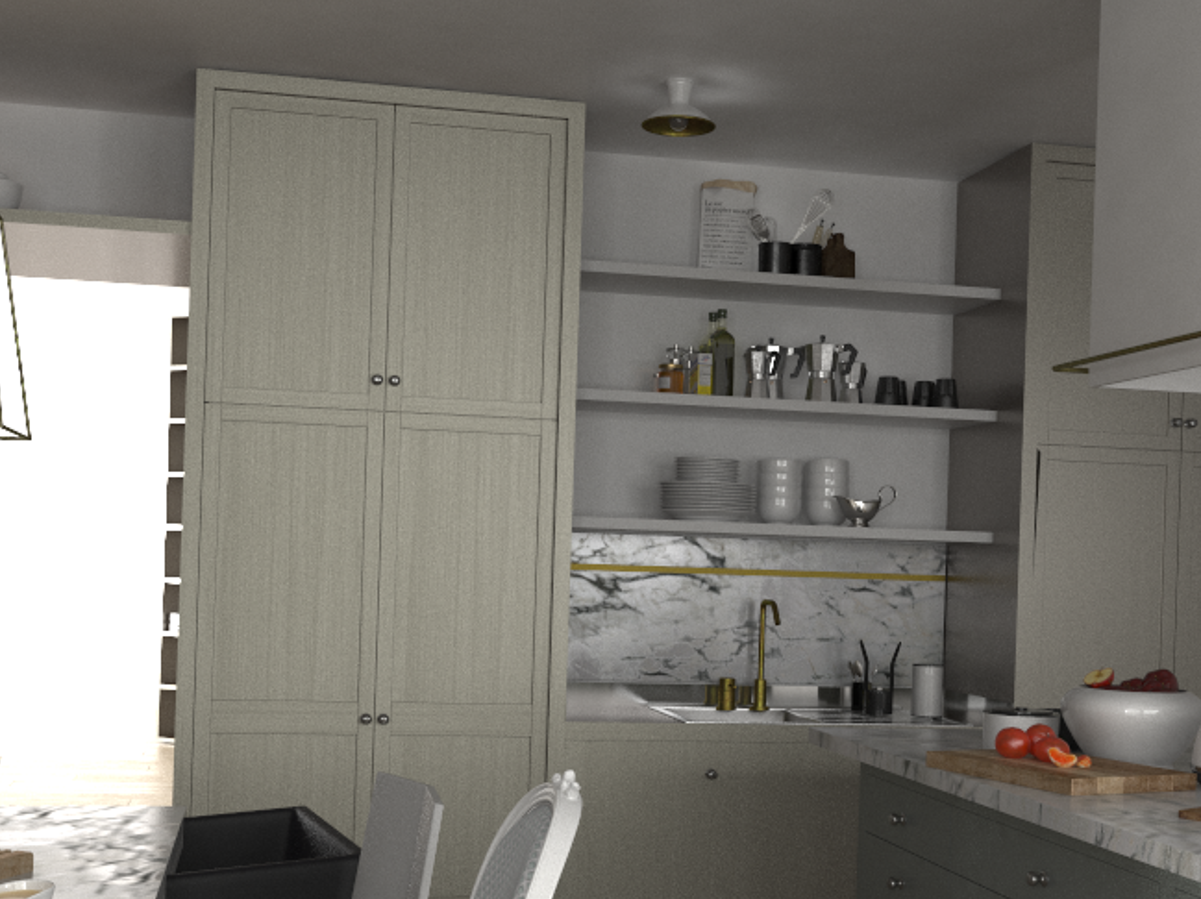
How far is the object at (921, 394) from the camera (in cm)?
511.2
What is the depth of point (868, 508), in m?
4.983
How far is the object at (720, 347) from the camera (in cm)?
500.9
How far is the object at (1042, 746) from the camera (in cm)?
303.5
